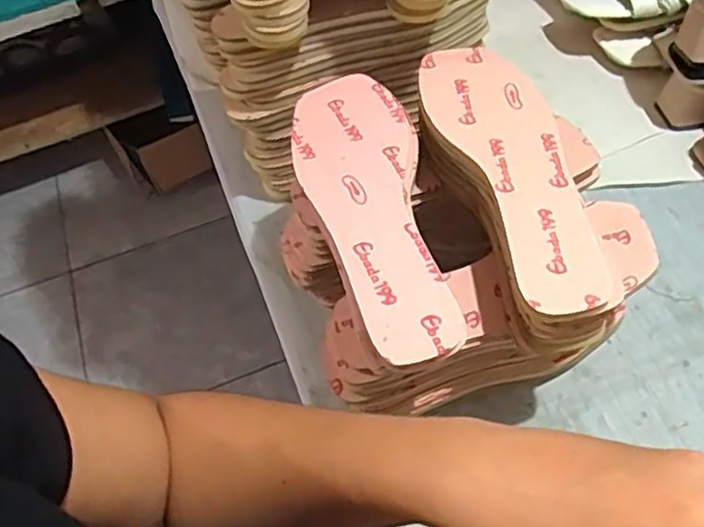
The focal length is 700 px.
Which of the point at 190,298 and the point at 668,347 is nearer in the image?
the point at 668,347

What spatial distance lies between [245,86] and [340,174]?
166 millimetres

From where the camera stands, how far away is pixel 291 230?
23.10 inches

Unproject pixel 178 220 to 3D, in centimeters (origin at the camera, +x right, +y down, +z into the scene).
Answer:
(-40.6, -10.2, 165.2)

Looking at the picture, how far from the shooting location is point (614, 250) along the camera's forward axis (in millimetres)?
505

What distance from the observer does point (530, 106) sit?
49.9cm

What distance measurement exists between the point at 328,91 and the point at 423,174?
0.323 ft

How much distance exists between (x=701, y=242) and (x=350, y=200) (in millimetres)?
372

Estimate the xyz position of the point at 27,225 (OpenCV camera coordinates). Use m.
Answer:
(-0.810, -0.098, 1.777)

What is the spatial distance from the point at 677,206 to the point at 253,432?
0.51 m

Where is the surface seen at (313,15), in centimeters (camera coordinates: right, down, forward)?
(-3.1, -19.8, 54.7)

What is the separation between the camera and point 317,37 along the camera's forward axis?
564 millimetres

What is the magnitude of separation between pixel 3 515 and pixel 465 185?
40.5 centimetres

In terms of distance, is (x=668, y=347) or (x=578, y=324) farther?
(x=668, y=347)

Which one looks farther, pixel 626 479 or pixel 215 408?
pixel 215 408

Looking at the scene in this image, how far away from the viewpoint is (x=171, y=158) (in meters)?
1.64

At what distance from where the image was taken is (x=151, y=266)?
1.65 m

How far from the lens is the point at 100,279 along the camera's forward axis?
5.447 feet

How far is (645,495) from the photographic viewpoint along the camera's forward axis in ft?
0.72

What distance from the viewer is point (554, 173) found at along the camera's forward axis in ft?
1.53

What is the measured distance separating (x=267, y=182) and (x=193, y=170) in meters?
1.01

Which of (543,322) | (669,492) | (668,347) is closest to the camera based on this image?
(669,492)

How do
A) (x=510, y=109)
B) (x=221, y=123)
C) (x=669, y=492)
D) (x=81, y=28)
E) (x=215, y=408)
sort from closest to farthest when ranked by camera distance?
(x=669, y=492) → (x=215, y=408) → (x=510, y=109) → (x=221, y=123) → (x=81, y=28)
